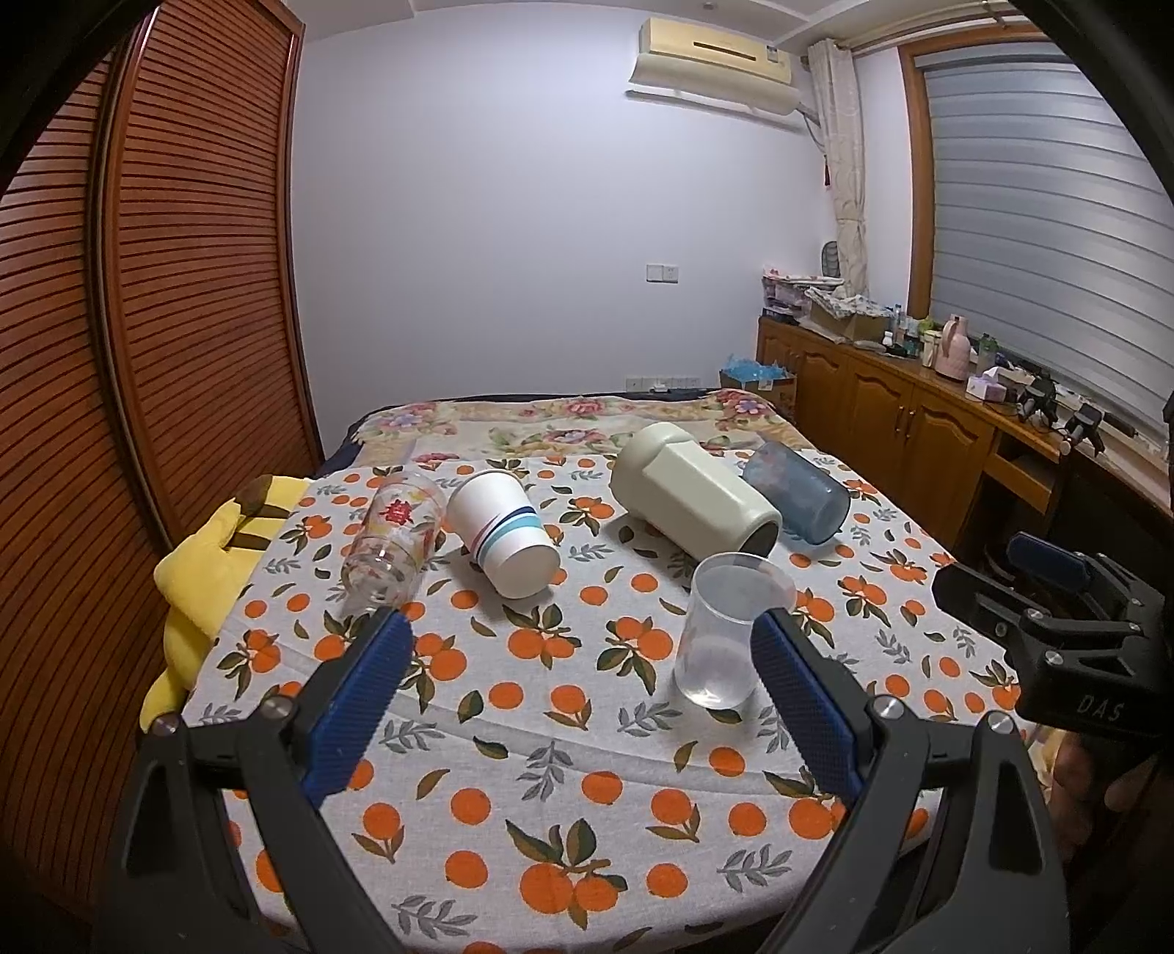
Q: If the blue tumbler seen at 808,498 were knocked directly away from the yellow plush toy seen at 202,577, would it slide toward the left or right edge of the picture?
A: right
Q: If the picture were reflected across its vertical centre line, is the white paper cup seen at 495,518 then to the right or left of the blue tumbler seen at 808,498?
A: right
Q: For a vector drawn from the yellow plush toy seen at 202,577 to the white paper cup seen at 495,518 in image coordinates, does its horizontal component point right or left?
A: right
